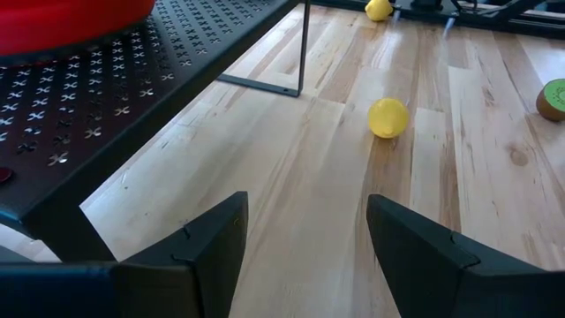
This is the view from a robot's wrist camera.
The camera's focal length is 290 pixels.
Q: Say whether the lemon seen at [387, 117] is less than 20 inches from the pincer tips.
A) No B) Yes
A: B
